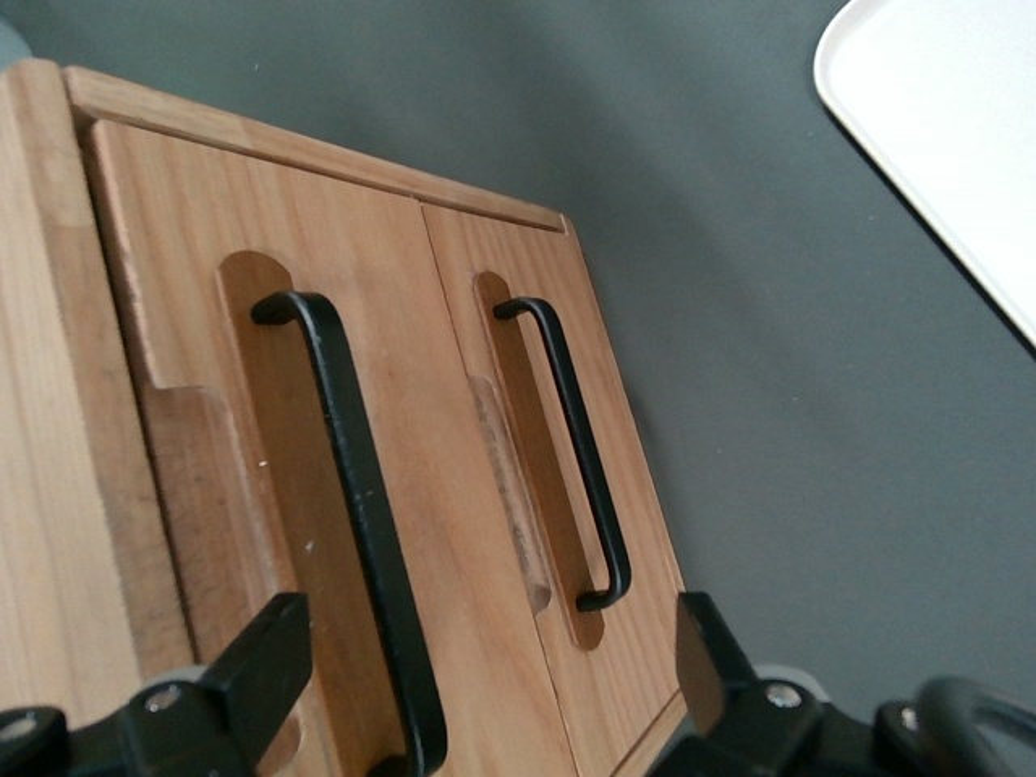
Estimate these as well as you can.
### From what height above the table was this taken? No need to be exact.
It's 41 centimetres up.

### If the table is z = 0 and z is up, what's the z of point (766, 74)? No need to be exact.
It's 0 centimetres up.

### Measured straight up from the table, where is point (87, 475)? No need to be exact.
It's 34 centimetres up.

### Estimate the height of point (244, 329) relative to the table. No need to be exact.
It's 28 centimetres up.

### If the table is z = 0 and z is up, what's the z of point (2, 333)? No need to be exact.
Its height is 34 centimetres.

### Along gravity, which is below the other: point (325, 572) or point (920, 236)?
Point (920, 236) is lower.

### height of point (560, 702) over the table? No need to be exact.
It's 18 centimetres up.

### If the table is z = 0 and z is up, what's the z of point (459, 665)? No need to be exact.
It's 23 centimetres up.

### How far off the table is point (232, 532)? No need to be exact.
Its height is 30 centimetres.

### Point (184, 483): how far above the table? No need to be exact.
It's 31 centimetres up.

